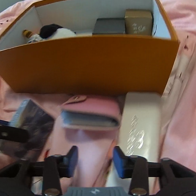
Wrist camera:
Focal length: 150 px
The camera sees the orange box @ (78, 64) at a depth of 0.198 m.
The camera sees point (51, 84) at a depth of 0.245 m.
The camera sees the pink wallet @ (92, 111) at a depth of 0.168 m.
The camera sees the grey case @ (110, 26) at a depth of 0.304 m.
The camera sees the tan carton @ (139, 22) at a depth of 0.283 m.
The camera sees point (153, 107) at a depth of 0.206 m.
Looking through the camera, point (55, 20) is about 0.347 m away.
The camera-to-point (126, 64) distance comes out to 0.186 m.
